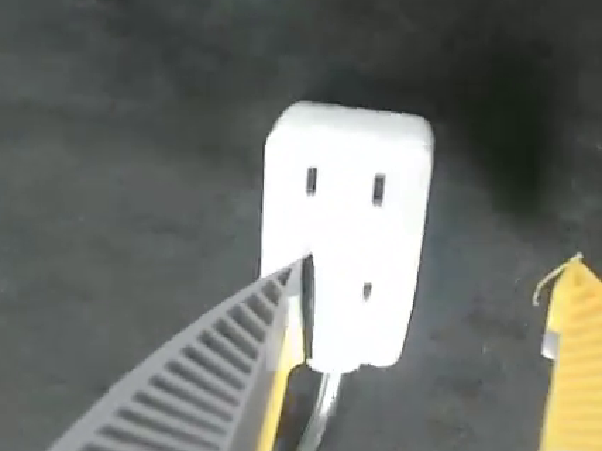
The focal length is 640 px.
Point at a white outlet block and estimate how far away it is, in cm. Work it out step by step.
Pixel: (348, 169)
Opposite edges: (262, 231), (421, 249)
Span in pixels = √((421 − 262)² + (249 − 231)²) = 160 px
Physical span ≈ 3.2 cm
Distance from the camera = focal length × physical span / span in pixels = 640 × 3.2 / 160 = 12.8 cm
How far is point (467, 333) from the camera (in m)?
0.147
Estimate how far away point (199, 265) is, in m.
0.149
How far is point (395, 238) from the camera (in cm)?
12.5
